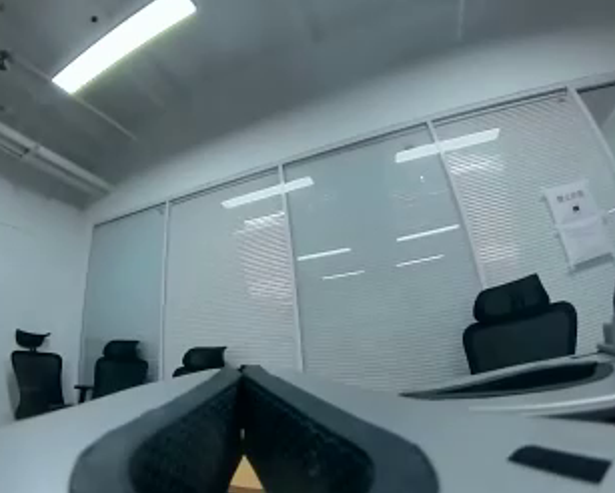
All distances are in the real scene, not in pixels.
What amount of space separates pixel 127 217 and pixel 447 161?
263.3 centimetres

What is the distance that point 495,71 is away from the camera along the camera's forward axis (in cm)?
182.4

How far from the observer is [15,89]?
1704 mm

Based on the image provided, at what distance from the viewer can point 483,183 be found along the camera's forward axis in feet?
5.58

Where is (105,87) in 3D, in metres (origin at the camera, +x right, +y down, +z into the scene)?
(-1.947, -1.584, 2.290)

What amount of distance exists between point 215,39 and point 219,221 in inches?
63.84

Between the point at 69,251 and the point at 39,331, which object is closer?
the point at 39,331

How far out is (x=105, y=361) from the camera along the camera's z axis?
197.6 cm

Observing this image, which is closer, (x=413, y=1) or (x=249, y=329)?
(x=249, y=329)

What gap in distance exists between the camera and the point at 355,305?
175.8cm

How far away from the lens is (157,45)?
208.5 cm

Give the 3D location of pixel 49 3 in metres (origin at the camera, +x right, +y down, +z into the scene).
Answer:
(-1.996, -1.995, 1.399)

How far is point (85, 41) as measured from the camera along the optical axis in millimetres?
1827

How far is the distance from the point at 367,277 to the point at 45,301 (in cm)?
279.3

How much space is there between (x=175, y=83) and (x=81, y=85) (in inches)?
45.30

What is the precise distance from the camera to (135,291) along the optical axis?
7.346 feet

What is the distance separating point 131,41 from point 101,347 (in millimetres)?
2458

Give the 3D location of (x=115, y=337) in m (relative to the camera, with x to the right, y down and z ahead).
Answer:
(-1.579, 0.824, 2.194)

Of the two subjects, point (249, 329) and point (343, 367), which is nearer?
point (343, 367)

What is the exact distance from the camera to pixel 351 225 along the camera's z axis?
187.5cm

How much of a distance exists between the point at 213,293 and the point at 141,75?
219.9 cm
